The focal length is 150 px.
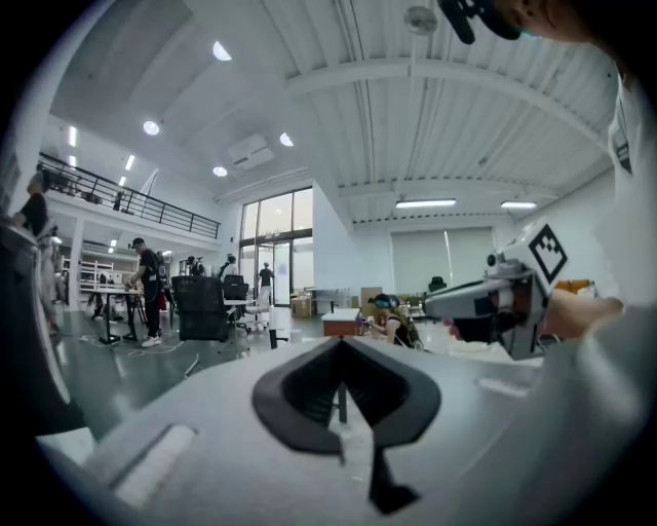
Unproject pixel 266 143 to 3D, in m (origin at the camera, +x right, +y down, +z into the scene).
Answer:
(-2.074, -3.606, 3.820)

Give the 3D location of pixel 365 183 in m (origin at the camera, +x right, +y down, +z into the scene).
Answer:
(0.561, -1.391, 2.556)

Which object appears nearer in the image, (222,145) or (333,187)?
(333,187)

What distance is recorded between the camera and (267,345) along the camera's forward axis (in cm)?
201.6

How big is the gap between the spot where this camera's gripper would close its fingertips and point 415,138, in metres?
2.30

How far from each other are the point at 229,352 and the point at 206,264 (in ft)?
18.89

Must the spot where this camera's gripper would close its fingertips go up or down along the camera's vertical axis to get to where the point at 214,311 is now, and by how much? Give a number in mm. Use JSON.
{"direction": "down", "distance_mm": 406}

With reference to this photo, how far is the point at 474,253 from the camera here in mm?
3687

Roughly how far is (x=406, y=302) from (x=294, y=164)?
5502 millimetres

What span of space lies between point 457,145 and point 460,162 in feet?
1.44

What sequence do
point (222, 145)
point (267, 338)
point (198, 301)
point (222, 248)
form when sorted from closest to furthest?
point (198, 301) → point (267, 338) → point (222, 145) → point (222, 248)

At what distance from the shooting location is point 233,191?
521.8 centimetres

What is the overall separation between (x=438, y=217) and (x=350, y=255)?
9.339 feet

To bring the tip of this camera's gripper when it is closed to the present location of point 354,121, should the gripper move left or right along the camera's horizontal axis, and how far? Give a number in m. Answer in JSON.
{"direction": "right", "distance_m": 0.214}

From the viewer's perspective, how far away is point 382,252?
13.881 ft

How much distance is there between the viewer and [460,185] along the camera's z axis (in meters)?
2.17

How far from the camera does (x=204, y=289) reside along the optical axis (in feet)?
3.59

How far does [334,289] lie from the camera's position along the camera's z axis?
14.138ft

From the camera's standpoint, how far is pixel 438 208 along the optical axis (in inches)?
134.94

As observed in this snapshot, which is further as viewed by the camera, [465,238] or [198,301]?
[465,238]

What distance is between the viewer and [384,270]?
415.0 centimetres

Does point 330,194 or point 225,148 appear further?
point 225,148

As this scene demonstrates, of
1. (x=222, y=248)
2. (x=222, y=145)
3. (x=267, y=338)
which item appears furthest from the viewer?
(x=222, y=248)

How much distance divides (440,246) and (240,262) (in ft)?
23.02

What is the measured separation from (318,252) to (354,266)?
3.760ft

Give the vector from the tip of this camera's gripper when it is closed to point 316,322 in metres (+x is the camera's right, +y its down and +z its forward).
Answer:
(-0.403, 1.302, 3.191)

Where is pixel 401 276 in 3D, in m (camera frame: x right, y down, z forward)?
(1.879, 0.433, 4.100)
